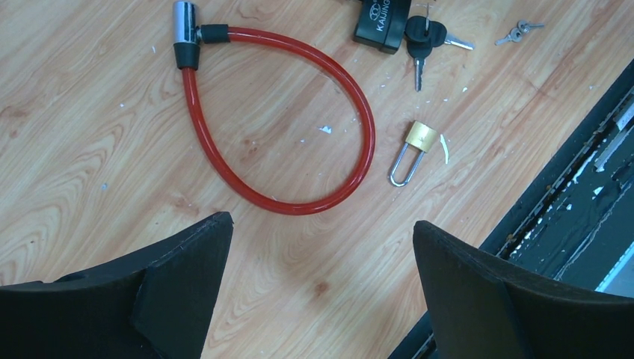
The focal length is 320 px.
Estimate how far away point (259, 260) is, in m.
0.346
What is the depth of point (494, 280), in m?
0.079
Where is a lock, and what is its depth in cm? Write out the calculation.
Position in the image: (379, 30)
Endpoints: (359, 17), (405, 28)
Size in pixels = √((405 − 359)² + (28 − 17)²) = 47 px
True size ≈ 4.8 cm
Depth = focal length × true size / size in pixels = 320 × 4.8 / 47 = 32.7 cm
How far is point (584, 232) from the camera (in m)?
0.394
